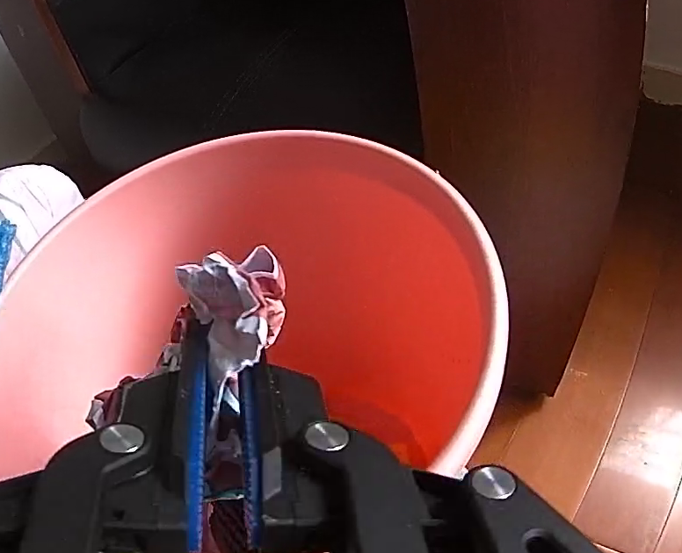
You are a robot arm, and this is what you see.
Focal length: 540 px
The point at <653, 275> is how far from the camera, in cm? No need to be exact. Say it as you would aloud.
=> Seventy-six centimetres
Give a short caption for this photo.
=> A robotic gripper holds a crumpled item over an open round container.
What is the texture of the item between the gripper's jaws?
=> It is crumpled and creased, with uneven folds.
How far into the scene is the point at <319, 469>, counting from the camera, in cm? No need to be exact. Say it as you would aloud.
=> Eight centimetres
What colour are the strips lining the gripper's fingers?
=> The strips are blue.
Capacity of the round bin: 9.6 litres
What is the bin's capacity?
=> 9.6 litres
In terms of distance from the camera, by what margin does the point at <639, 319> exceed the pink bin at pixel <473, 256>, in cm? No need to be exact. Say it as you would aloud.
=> Fifty-one centimetres
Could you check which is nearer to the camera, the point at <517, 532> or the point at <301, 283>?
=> The point at <517, 532>
